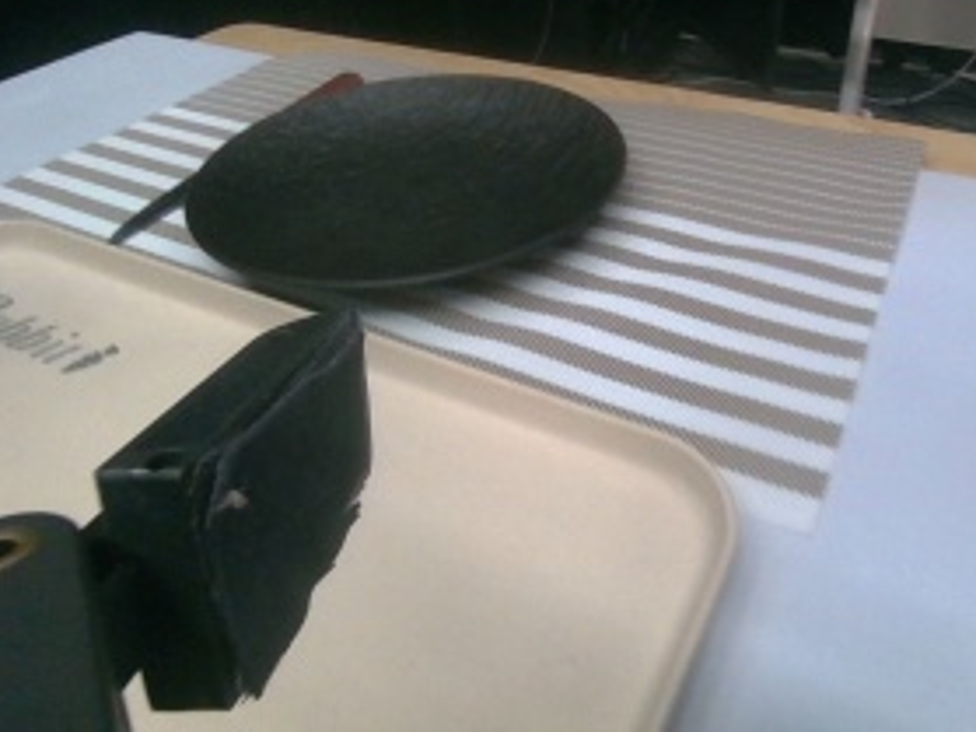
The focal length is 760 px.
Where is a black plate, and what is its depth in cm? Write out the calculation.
Location: (397, 183)
Edges: (187, 218), (625, 145)
Span in the image = √((625 − 187)² + (218 − 145)²) = 444 px
True span ≈ 20.4 cm
Distance from the camera = focal length × true span / span in the image = 760 × 20.4 / 444 = 34.9 cm
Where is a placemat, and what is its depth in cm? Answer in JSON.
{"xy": [690, 320], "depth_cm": 30.4}
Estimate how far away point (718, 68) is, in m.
2.120
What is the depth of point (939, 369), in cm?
27.7
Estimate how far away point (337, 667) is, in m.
0.196
